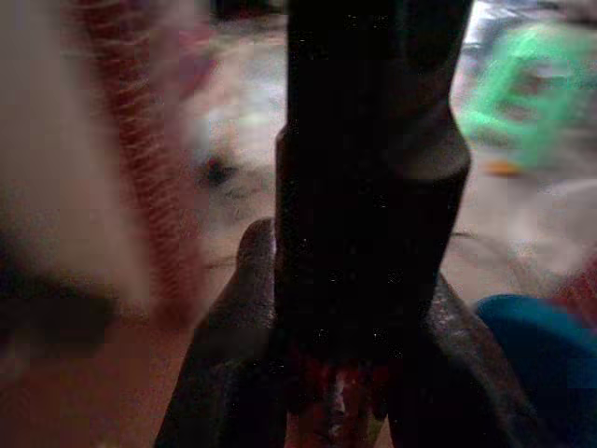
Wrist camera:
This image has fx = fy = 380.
the spot at pixel (145, 164) vs the spot at pixel (442, 312) closest = the spot at pixel (442, 312)
lens-to-spot at pixel (381, 406) distance = 7 centimeters
true distance the spot at pixel (381, 406) to the spot at pixel (40, 315) = 98 centimeters
depth at the spot at pixel (40, 315) = 83 centimeters
Distance (the spot at pixel (442, 312), the spot at pixel (145, 164)) = 59 centimeters
depth of the spot at pixel (402, 362) = 6 centimeters
the spot at pixel (126, 329) z-depth = 85 centimeters
the spot at pixel (126, 329) → the spot at pixel (402, 362) length = 91 centimeters
